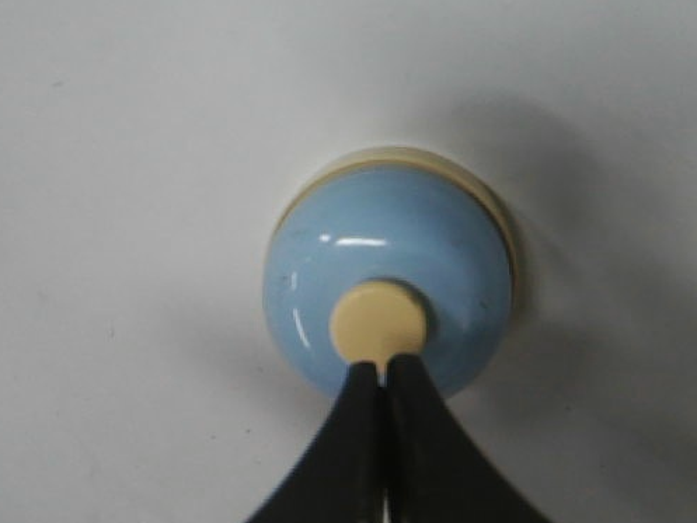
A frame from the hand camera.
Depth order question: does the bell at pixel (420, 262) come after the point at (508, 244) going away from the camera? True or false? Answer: false
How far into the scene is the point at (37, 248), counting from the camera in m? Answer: approx. 0.193 meters
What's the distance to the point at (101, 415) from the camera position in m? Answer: approx. 0.203 meters
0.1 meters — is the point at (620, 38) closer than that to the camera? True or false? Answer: false
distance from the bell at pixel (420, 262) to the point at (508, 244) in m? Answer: approx. 0.036 meters
